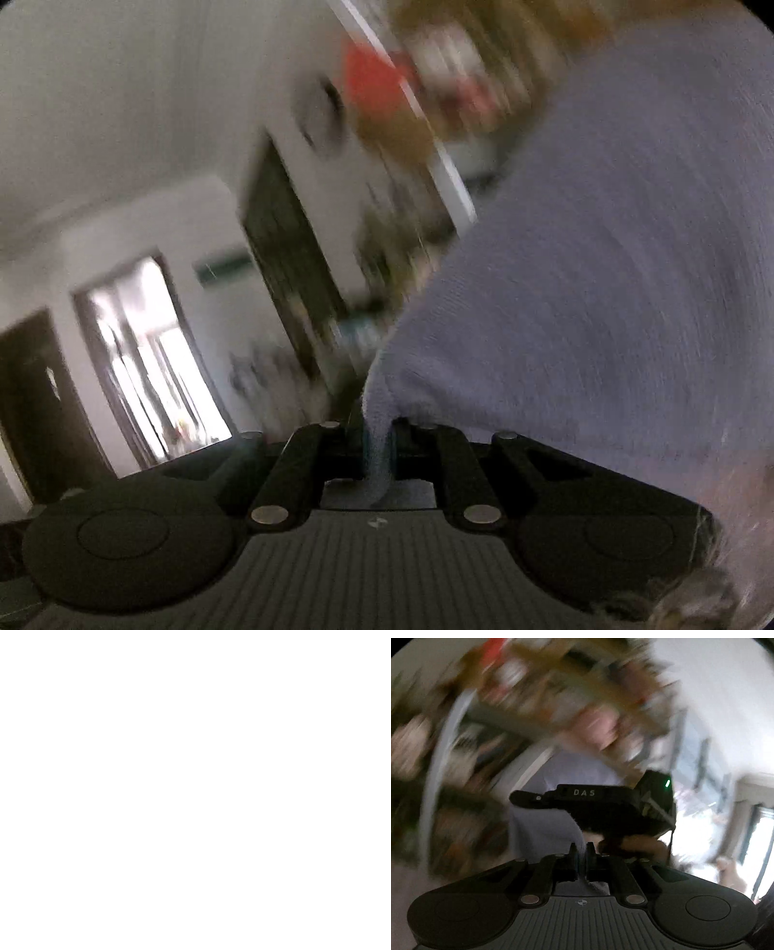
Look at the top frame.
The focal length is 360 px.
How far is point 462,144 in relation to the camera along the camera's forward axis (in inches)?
19.15

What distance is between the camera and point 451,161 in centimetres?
50.5

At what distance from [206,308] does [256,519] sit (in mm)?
2761

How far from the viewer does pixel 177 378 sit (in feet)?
8.099

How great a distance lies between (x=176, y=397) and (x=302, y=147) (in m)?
2.059

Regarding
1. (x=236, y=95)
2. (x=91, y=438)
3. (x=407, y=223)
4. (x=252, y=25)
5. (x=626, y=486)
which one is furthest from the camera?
(x=91, y=438)

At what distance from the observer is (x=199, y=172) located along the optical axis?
248.4 centimetres

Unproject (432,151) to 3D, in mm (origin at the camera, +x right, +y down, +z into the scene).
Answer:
(89, -265, 509)

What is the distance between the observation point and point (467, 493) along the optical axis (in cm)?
6.2

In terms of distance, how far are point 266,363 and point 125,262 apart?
4.624 feet

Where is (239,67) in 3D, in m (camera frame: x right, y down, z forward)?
(-0.766, -1.436, 1.553)

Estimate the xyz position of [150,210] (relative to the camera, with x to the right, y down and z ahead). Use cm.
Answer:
(-178.7, -90.4, 236.4)

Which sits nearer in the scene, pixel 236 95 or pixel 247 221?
pixel 236 95

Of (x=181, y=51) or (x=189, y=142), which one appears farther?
(x=189, y=142)

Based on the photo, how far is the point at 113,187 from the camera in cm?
205.8

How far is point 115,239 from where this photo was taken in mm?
2267

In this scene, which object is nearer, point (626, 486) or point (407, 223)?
point (626, 486)

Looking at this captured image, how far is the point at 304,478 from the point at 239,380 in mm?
2726

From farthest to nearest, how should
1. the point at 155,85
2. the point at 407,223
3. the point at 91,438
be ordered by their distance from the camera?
the point at 91,438 → the point at 155,85 → the point at 407,223

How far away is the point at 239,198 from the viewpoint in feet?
8.095

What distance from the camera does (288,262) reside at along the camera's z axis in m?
2.129

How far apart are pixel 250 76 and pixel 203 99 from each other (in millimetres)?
420

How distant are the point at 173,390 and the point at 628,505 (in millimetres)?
2932
